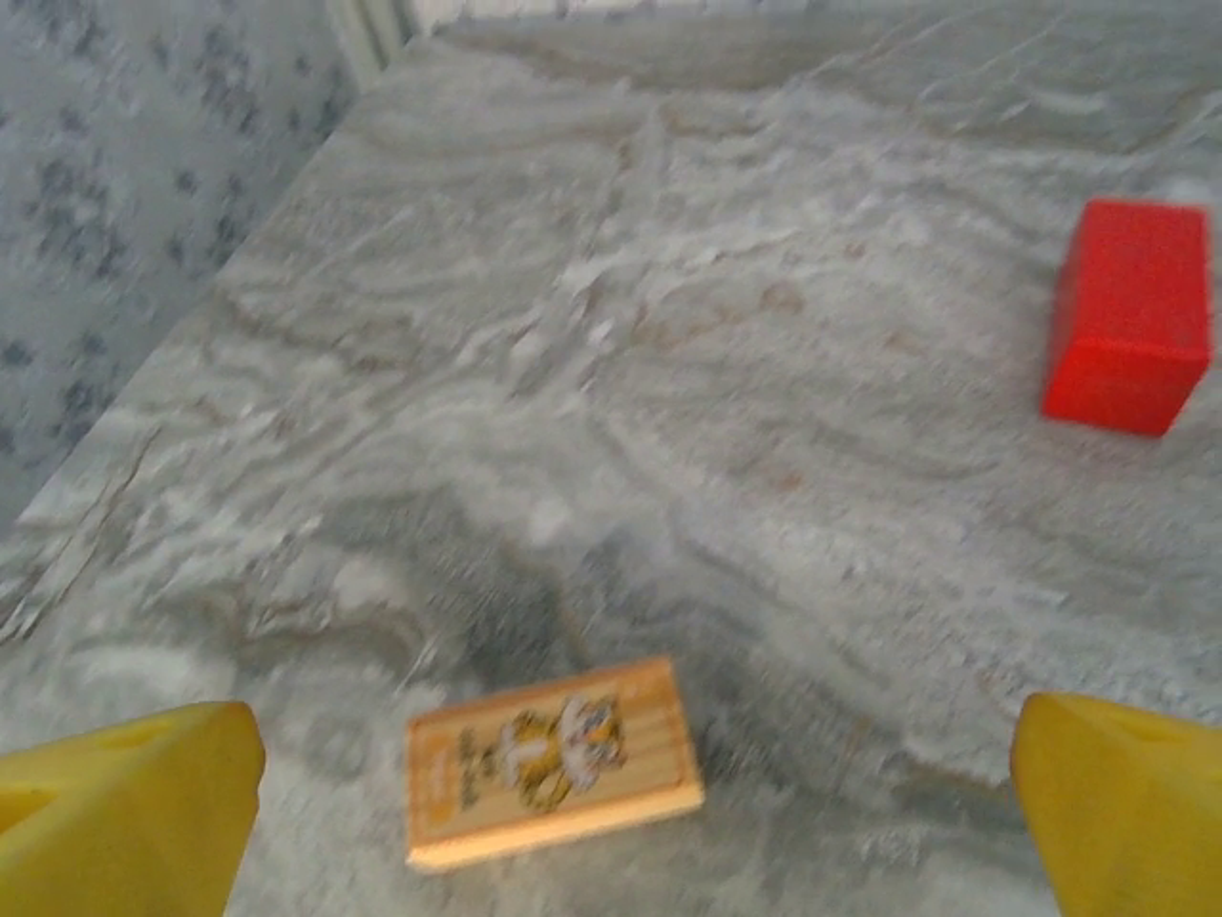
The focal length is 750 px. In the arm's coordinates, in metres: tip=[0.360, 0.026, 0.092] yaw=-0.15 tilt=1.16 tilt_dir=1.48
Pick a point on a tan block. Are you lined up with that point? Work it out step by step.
Tan block: at (550, 763)
Spot straight below the gripper: (682, 876)
Gap right in the picture ≈ -0.025 m
Gap up in the picture ≈ 0.018 m
Picture right, in the arm's axes = (cos(yaw), sin(yaw)) = (cos(-0.15), sin(-0.15)) = (0.989, -0.149)
Picture up, in the arm's axes = (-sin(yaw), cos(yaw)) = (0.149, 0.989)
Move = gap right × picture right + gap up × picture up = -0.025 × (0.989, -0.149) + 0.018 × (0.149, 0.989) = (-0.022, 0.022) m
Goal = tip + move = (0.360, 0.026) + (-0.022, 0.022) = (0.338, 0.048) m
Distance to move = √((-0.022)² + 0.022²) = 0.031 m
Lined up (within 0.02 m)? 0.031 ≥ 0.02, so no
